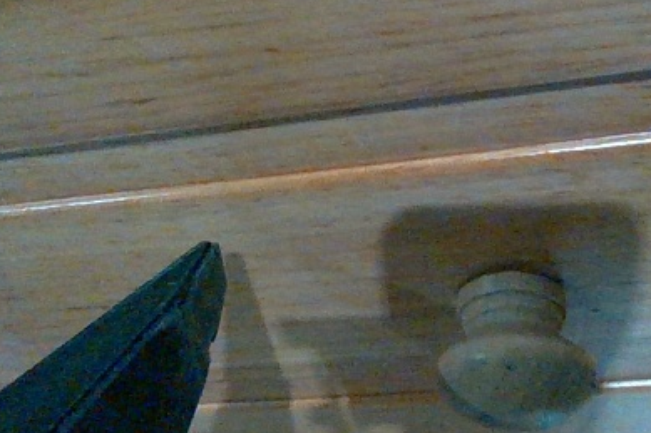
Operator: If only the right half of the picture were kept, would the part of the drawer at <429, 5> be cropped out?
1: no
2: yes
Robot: 1
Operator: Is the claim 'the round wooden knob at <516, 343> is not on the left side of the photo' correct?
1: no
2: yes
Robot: 2
